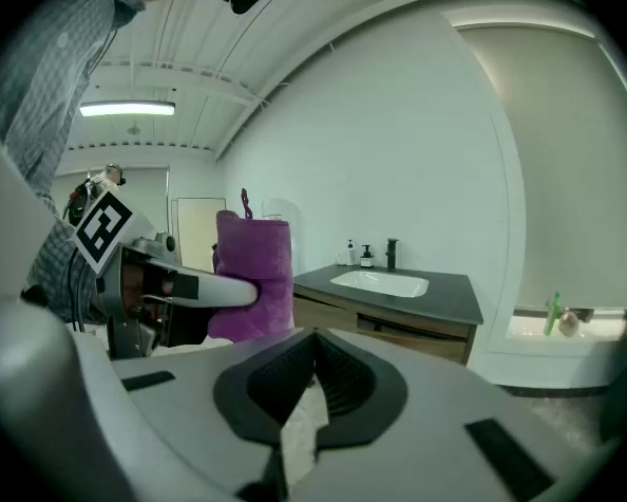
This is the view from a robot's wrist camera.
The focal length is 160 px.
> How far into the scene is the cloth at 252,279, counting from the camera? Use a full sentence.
Along the camera's viewing axis, the cloth at 252,279 is 15 cm out.
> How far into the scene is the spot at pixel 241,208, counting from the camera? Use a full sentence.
Along the camera's viewing axis, the spot at pixel 241,208 is 234 cm out.
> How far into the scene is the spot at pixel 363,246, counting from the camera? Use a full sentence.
Along the camera's viewing axis, the spot at pixel 363,246 is 103 cm out.
